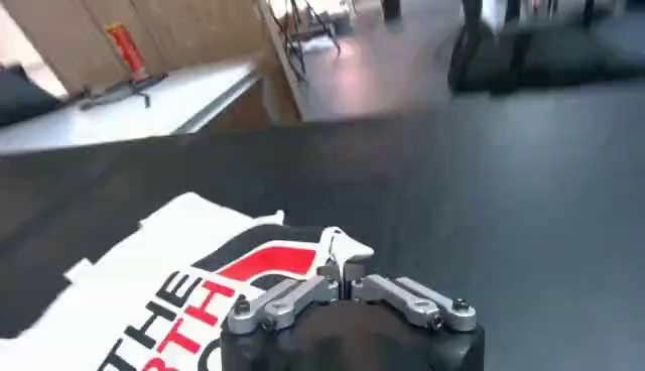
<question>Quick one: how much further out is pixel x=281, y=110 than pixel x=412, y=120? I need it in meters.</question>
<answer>0.823</answer>
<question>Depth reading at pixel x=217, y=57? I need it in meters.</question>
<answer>1.378</answer>
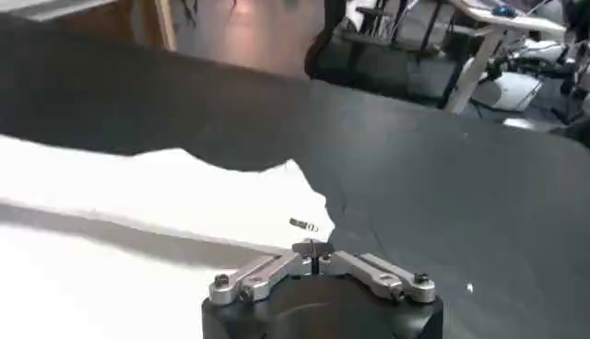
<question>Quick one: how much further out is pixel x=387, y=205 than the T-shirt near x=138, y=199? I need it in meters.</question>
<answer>0.055</answer>
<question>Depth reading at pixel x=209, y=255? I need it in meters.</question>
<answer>0.252</answer>
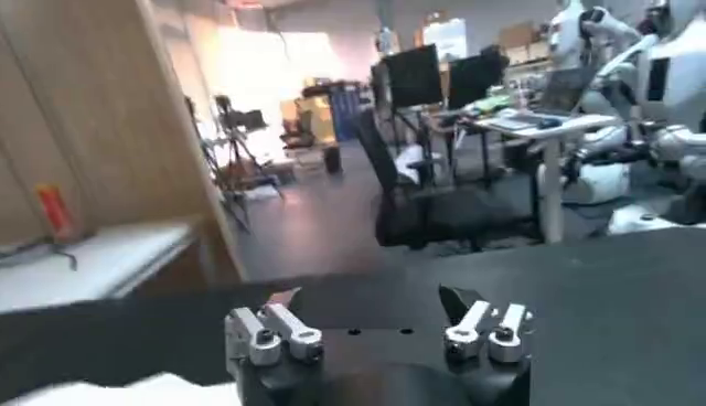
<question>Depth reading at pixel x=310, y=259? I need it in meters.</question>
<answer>2.876</answer>
